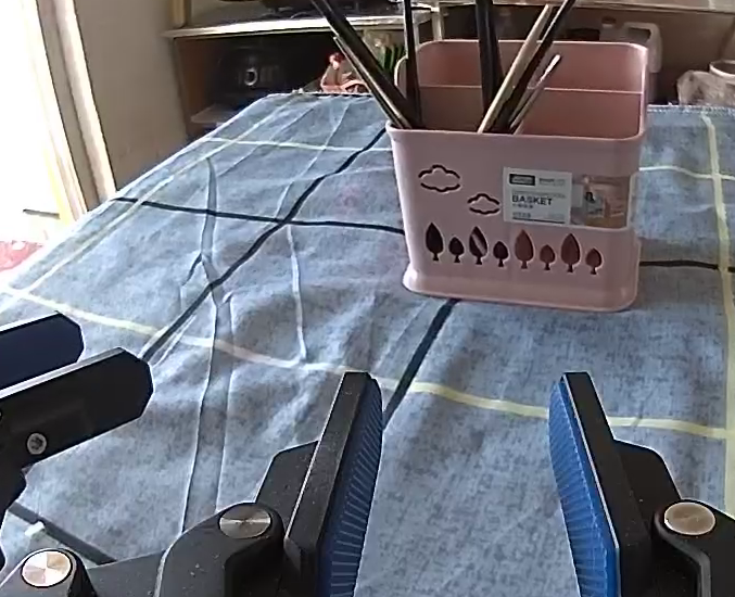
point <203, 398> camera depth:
364 millimetres
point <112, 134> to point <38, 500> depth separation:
1278 millimetres
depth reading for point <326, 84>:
1568 millimetres
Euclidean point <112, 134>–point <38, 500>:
1459 millimetres
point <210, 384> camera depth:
375 millimetres
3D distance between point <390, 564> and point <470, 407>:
101 millimetres
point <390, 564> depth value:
264 millimetres
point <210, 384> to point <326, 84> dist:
1321 millimetres
